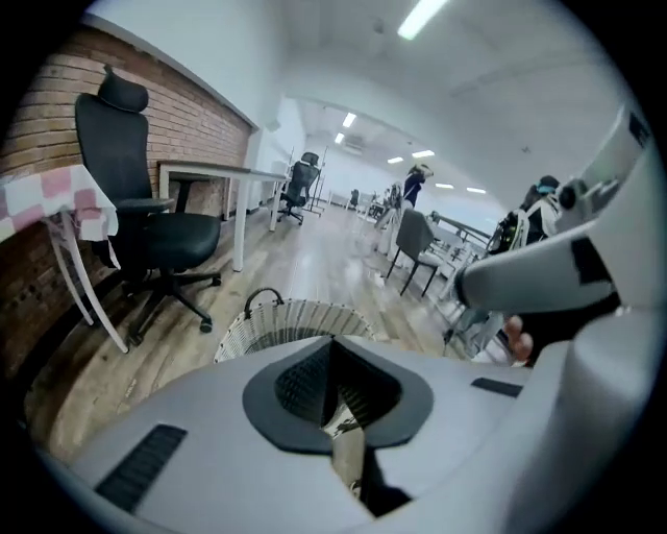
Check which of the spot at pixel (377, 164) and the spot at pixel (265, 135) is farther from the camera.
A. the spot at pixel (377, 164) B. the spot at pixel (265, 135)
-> A
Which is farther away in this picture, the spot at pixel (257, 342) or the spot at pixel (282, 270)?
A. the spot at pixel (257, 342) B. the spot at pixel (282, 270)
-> B
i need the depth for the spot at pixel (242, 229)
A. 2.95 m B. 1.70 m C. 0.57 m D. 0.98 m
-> D
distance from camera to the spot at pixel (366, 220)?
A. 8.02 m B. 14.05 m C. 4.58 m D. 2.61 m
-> D
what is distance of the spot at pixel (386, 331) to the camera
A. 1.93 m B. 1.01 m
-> B
